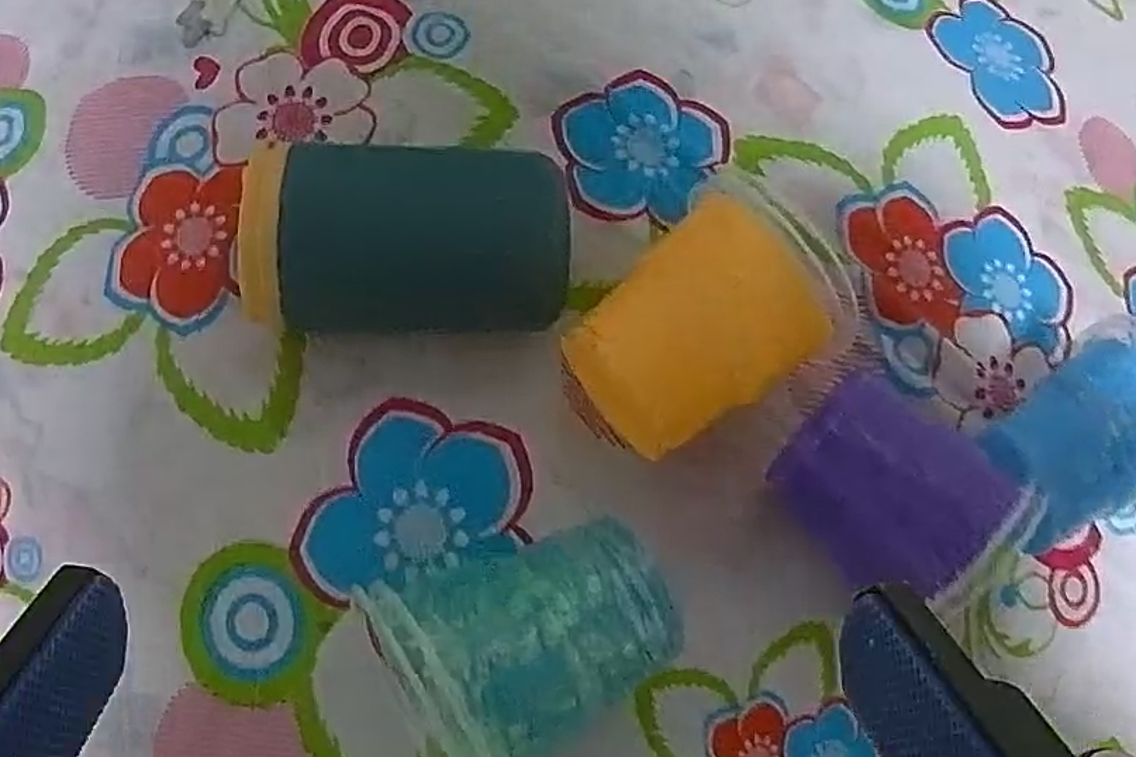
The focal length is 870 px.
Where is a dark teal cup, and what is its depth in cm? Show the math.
Position in the image: (414, 258)
Edges: (275, 238), (570, 238)
Size in pixels = 570 - 275 = 295 px
Physical size: about 9.8 cm
Distance from the camera = focal length * physical size / size in pixels = 870 * 9.8 / 295 = 28.9 cm
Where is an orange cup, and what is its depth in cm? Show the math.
Position in the image: (696, 332)
Edges: (603, 428), (799, 245)
Size in pixels = sqrt((799 - 603)^2 + (428 - 245)^2) = 268 px
Physical size: about 8.7 cm
Distance from the camera = focal length * physical size / size in pixels = 870 * 8.7 / 268 = 28.2 cm
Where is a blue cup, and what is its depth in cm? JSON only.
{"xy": [1104, 431], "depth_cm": 24.7}
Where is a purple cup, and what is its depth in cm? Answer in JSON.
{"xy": [893, 501], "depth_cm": 24.1}
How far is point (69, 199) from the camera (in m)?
0.340
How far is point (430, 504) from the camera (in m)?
0.296
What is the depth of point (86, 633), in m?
0.099
